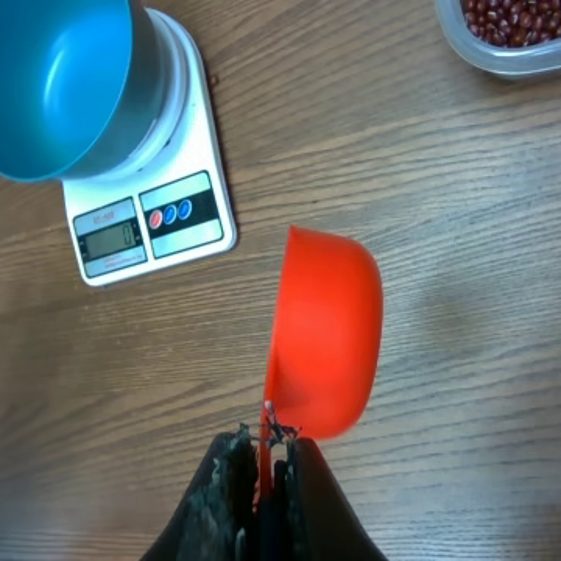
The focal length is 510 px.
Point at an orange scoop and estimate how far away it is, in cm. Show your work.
Location: (328, 314)
Opposite edges: (273, 328), (379, 343)
Size in pixels = √((379 − 273)² + (343 − 328)²) = 107 px
True size ≈ 2.8 cm
Depth = focal length × true size ÷ size in pixels = 510 × 2.8 ÷ 107 = 13.3 cm
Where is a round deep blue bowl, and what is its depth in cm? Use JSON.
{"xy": [61, 77], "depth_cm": 42.1}
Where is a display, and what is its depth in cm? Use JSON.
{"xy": [109, 240], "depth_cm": 42.6}
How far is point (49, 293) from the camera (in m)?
0.477
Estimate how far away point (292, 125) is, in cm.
38.2
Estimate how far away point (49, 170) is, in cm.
39.1
